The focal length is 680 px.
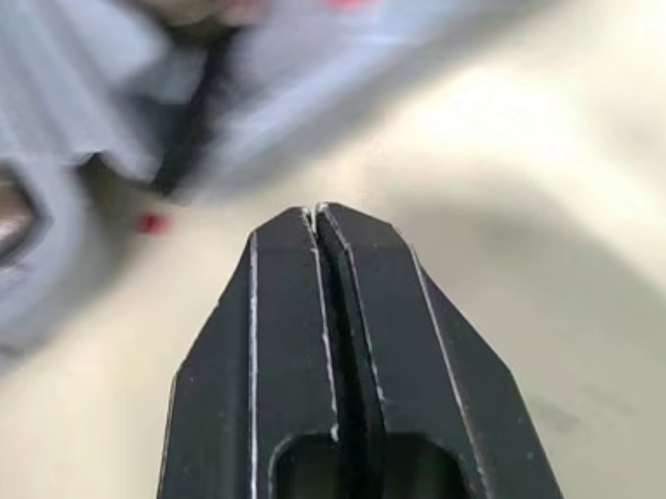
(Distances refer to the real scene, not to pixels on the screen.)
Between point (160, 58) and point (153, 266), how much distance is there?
0.133ft

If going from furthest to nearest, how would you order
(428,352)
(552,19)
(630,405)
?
(552,19)
(630,405)
(428,352)

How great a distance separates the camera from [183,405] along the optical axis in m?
0.062

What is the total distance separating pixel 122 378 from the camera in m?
0.122

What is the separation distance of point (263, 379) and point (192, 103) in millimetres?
72

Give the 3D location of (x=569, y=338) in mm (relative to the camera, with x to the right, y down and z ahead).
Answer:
(36, 14, 112)

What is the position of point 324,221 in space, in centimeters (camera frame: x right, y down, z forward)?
(-0.1, -0.4, 9.2)

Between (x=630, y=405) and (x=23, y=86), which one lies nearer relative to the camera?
(x=630, y=405)

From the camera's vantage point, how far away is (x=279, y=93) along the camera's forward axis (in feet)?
0.397

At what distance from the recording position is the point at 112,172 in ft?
0.443

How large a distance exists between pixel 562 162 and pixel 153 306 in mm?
77

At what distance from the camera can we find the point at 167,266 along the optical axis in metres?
0.127

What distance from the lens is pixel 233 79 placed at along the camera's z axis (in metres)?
0.125

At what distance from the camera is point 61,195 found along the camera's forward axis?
119 mm

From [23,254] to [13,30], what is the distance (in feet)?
0.169

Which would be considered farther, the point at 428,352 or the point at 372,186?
the point at 372,186

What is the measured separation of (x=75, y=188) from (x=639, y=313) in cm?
9.6

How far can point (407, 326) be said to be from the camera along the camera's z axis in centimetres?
7.0

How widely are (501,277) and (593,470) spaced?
31mm

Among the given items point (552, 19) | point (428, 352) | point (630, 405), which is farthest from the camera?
point (552, 19)

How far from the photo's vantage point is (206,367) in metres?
0.065

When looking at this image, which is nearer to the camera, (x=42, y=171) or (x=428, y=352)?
(x=428, y=352)

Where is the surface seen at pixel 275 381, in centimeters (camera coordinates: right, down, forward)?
(-0.5, 1.2, 6.3)
